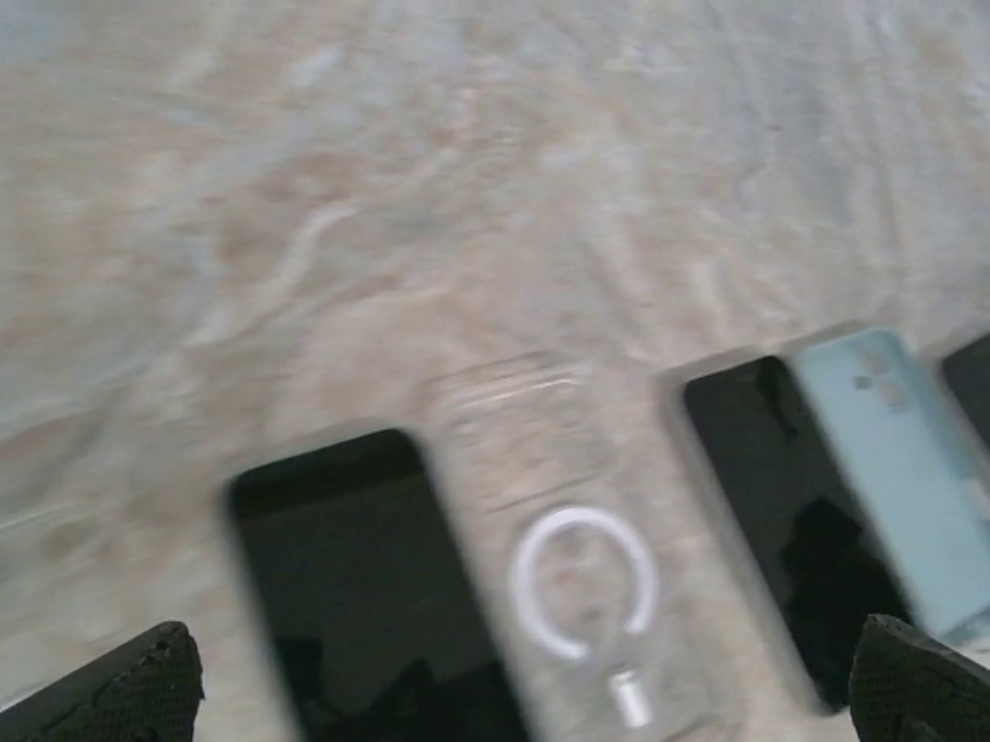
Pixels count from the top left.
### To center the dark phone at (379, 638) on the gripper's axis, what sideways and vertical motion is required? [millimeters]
45mm left and 88mm down

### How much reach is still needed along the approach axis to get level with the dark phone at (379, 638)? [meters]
roughly 0.092m

